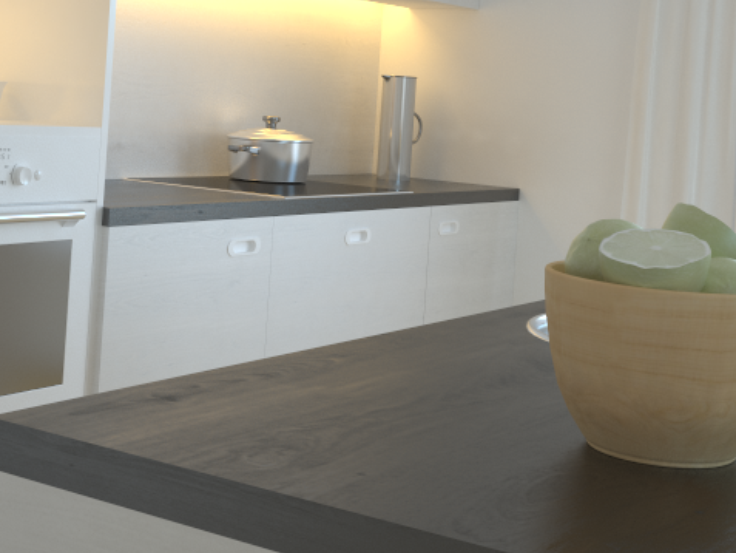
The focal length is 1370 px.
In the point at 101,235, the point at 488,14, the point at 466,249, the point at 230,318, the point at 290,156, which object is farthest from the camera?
the point at 488,14

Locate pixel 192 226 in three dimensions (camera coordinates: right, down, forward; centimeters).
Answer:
(-41, -12, 317)

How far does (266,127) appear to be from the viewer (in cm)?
408

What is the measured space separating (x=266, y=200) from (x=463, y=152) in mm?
1446

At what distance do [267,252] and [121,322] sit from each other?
537 millimetres

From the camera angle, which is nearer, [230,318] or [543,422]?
[543,422]

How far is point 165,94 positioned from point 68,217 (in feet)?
3.86

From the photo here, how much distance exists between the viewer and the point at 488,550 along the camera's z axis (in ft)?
2.85

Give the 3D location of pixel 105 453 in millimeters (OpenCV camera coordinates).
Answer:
(-195, 129, 1036)

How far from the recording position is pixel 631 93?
431cm

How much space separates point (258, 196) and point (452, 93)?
1.42 metres

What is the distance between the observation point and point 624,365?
1058 millimetres

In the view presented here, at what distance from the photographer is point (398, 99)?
459 centimetres

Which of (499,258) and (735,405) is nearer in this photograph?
(735,405)

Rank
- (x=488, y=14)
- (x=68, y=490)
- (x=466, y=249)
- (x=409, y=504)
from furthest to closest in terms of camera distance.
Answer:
1. (x=488, y=14)
2. (x=466, y=249)
3. (x=68, y=490)
4. (x=409, y=504)

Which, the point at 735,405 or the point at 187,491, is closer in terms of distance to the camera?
the point at 187,491

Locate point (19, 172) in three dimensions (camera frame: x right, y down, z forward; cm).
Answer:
(-69, -21, 270)

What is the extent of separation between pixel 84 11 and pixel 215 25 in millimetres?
1179

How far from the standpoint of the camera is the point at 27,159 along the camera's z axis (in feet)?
8.96

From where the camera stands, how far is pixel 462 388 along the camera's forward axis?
1.33m

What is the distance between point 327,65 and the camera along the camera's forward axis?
181 inches

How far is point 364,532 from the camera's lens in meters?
0.92

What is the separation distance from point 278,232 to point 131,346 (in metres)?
0.57
